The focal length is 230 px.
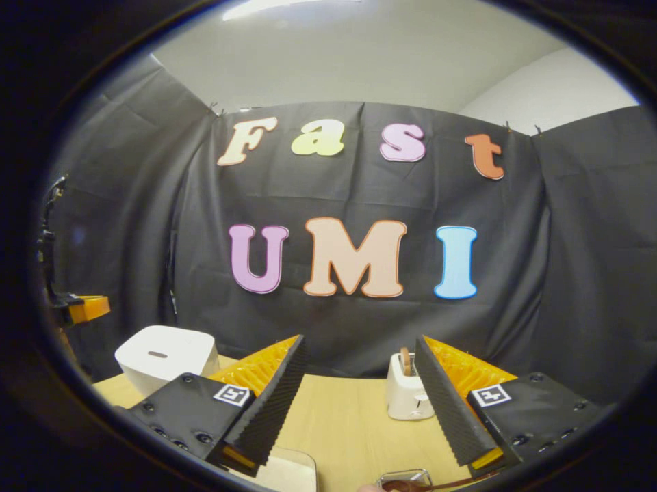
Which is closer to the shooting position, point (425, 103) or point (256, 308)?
point (256, 308)

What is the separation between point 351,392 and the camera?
1.769 feet

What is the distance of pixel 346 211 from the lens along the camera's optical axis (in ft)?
2.616

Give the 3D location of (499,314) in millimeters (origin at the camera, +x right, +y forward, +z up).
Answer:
(644, 615, -305)

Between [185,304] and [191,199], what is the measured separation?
53.9cm

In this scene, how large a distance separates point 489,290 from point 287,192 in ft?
2.946

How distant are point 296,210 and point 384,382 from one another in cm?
78.1

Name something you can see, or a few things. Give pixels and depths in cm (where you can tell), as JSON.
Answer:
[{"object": "rice cooker", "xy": [163, 354]}, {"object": "brown handle", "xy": [435, 484]}, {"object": "wooden table", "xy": [345, 416], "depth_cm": 40.9}, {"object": "clear container", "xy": [285, 473]}, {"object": "toaster", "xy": [408, 395], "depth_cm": 36.2}]

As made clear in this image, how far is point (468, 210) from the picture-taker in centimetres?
70.3

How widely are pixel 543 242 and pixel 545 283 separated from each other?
19.8cm

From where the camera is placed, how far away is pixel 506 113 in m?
0.802

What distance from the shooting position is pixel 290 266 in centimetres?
82.4

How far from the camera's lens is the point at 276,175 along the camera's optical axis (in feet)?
2.837

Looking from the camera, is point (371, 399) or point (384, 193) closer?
point (371, 399)

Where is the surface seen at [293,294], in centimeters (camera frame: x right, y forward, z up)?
(-13.9, 81.8, -20.7)

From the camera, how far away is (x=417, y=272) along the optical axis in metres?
0.739

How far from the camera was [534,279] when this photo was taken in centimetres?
56.8

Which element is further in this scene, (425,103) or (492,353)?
(425,103)
